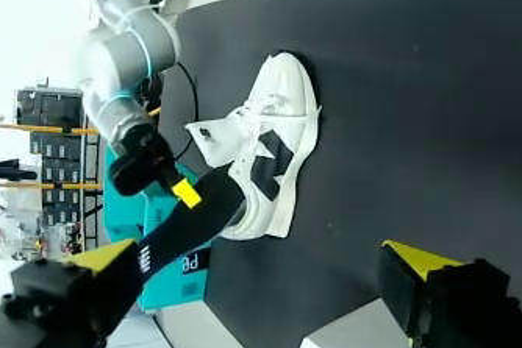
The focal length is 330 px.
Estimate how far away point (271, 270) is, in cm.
52.7
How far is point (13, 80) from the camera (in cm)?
249.0
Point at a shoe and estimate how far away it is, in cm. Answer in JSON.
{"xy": [268, 138], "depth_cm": 44.6}
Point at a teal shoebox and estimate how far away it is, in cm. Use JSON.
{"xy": [128, 217], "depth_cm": 96.7}
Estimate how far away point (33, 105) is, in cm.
235.8
